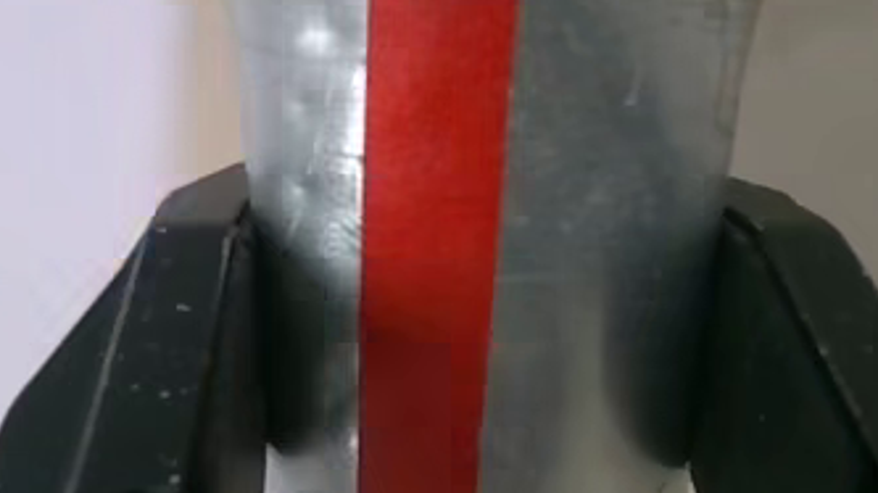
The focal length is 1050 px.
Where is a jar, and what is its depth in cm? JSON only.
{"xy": [483, 133], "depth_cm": 6.8}
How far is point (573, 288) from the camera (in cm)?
7.2
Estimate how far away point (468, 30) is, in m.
0.066
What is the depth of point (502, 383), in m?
0.075
